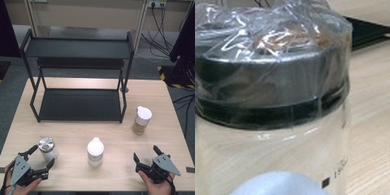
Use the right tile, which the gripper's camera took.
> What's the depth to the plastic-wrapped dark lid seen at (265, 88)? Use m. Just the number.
0.082
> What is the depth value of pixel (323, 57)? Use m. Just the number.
0.084
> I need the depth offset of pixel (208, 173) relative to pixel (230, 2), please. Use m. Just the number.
-1.658
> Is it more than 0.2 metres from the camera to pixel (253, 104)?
no
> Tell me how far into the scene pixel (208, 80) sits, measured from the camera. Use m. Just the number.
0.083
